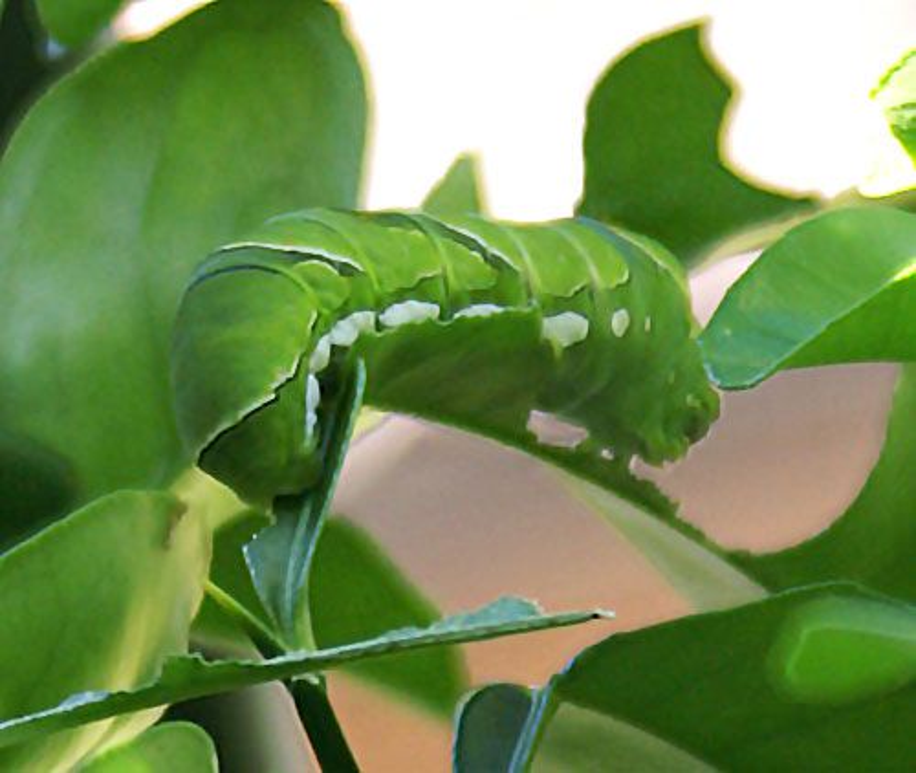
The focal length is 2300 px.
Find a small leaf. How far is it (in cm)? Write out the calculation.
Position in the image: (345, 609)
Opposite edges: (215, 544), (464, 669)
Apparent span = √((464 - 215)² + (669 - 544)²) = 279 px
Real span ≈ 2.4 cm
Depth = focal length × real span / apparent span = 2300 × 2.4 / 279 = 19.8 cm
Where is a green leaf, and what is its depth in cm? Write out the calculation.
Position in the image: (301, 528)
Opposite edges: (279, 631), (359, 363)
Apparent span = √((359 - 279)² + (631 - 363)²) = 280 px
Real span ≈ 1.7 cm
Depth = focal length × real span / apparent span = 2300 × 1.7 / 280 = 14.0 cm
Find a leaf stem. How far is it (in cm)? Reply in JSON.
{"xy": [246, 621], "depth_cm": 15.3}
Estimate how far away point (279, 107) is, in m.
0.18
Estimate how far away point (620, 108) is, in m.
0.19
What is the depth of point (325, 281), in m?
0.16
